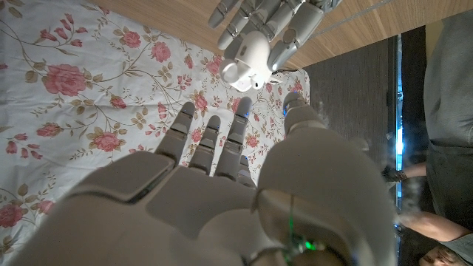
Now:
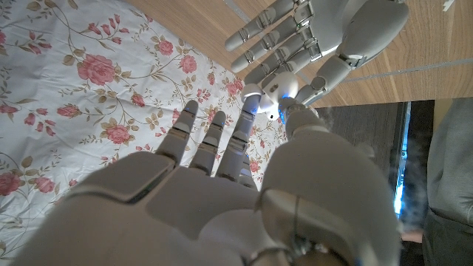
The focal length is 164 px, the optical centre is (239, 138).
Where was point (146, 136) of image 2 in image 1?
[137, 137]
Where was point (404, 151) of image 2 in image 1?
[400, 92]
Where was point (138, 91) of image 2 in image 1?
[115, 93]
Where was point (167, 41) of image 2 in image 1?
[131, 32]
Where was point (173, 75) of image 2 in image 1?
[148, 68]
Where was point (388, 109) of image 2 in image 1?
[378, 49]
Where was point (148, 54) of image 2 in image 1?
[116, 50]
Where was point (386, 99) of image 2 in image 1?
[373, 38]
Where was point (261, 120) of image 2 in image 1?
[251, 93]
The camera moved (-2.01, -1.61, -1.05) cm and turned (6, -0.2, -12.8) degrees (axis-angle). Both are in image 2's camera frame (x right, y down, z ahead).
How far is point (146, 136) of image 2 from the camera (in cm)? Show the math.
In image 1: (137, 137)
Lens distortion: small
With the camera's turn undone = (137, 137) rotated by (-6, 0.2, 12.8) degrees = (139, 132)
Disparity in x = 139 - 146 = -7 px, too small to triangulate
Depth ≈ 56.5 cm
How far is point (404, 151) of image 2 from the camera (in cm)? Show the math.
In image 1: (400, 92)
Lens distortion: small
With the camera's turn undone = (400, 92) rotated by (-6, 0.2, 12.8) degrees = (403, 146)
Disparity in y = 146 - 151 = -5 px, too small to triangulate
Depth ≈ 134.0 cm
